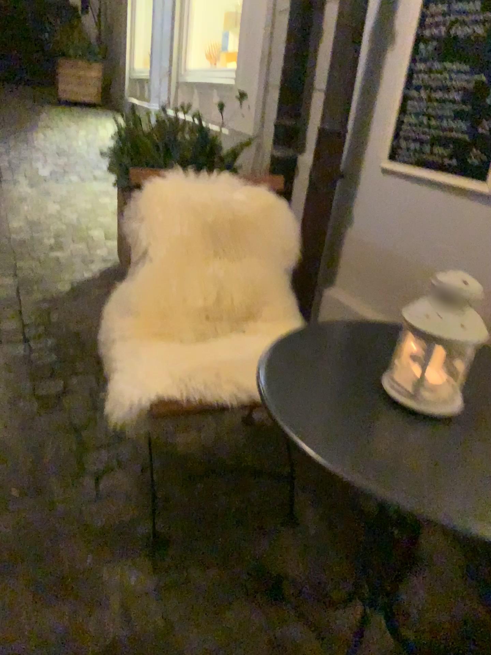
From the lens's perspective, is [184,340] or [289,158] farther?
[289,158]

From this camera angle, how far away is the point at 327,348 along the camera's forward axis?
94 centimetres

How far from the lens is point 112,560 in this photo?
1.38m

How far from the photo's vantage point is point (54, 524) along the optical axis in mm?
1447

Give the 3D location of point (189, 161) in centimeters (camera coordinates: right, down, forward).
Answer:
(-25, -71, 241)

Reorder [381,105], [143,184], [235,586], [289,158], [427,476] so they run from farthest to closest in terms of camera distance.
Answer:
1. [289,158]
2. [381,105]
3. [143,184]
4. [235,586]
5. [427,476]

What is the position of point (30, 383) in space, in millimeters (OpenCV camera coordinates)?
(-775, 230, 1971)

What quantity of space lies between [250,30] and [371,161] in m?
1.29

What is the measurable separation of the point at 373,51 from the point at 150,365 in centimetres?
137

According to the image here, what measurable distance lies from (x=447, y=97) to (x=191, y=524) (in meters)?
1.45

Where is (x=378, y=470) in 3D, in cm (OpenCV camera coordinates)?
(17, 19, 68)

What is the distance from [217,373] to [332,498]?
0.61 m

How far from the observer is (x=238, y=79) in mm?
3041

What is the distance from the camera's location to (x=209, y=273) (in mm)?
1538

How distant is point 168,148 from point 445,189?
1250 mm

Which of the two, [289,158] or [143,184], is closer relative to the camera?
[143,184]

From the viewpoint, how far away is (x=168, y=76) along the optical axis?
184 inches

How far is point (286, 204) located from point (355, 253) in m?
0.37

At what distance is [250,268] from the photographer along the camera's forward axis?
1.58m

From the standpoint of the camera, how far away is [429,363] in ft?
2.64

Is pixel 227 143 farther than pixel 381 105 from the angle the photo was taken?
Yes

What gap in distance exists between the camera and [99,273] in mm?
2748

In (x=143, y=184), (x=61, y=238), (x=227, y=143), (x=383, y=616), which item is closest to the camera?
(x=383, y=616)
